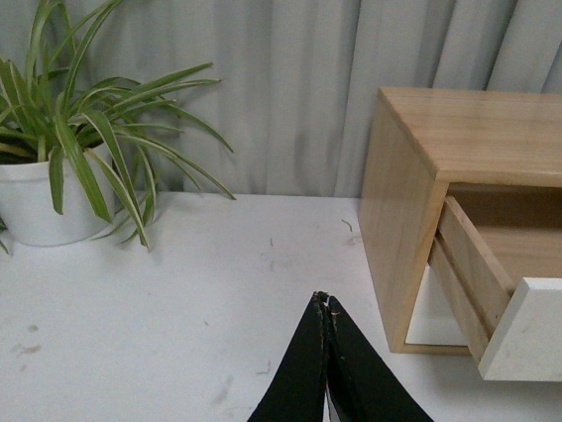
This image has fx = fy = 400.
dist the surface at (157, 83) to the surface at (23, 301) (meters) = 0.335
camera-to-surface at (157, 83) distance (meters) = 0.574
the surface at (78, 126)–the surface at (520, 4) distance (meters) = 0.580
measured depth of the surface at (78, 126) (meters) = 0.486
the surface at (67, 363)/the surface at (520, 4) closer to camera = surface at (67, 363)
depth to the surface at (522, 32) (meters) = 0.516
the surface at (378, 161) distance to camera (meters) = 0.503
